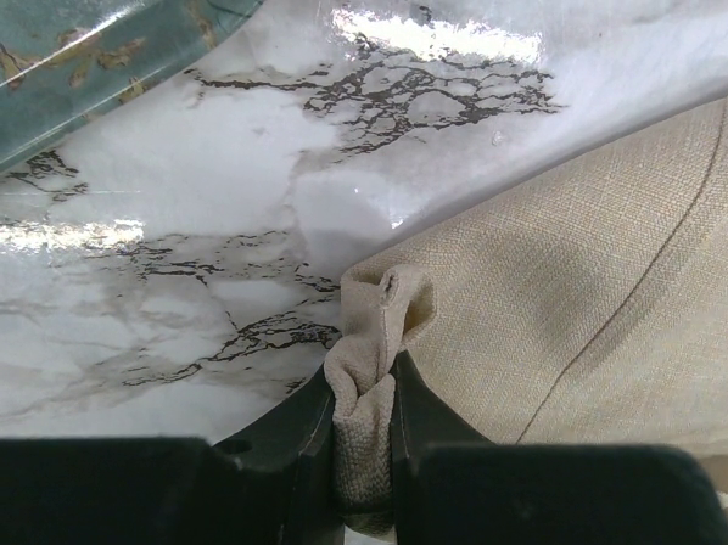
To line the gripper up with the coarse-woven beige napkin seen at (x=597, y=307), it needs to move 8.0 cm right.
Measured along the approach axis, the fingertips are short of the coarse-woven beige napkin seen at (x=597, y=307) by 2.5 cm.
